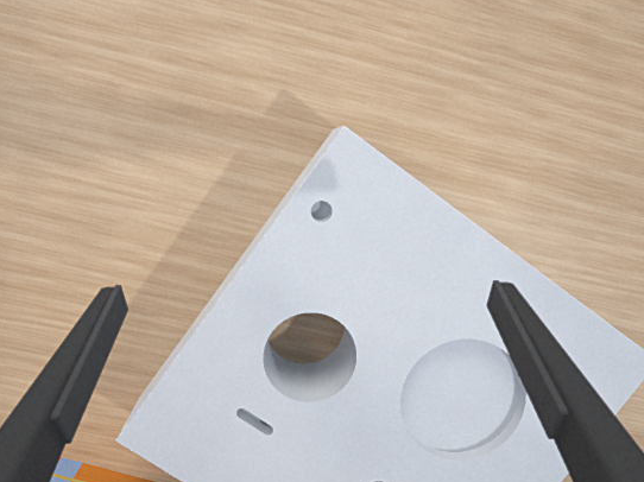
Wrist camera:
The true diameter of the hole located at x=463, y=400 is 5.4cm.
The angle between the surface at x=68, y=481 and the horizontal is 90°.
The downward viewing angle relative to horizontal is 78°.
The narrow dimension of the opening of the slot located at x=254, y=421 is 0.4cm.
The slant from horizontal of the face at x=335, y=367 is 90°.
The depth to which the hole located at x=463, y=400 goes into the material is 0.5cm.
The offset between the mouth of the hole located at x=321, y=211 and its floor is 0.6cm.
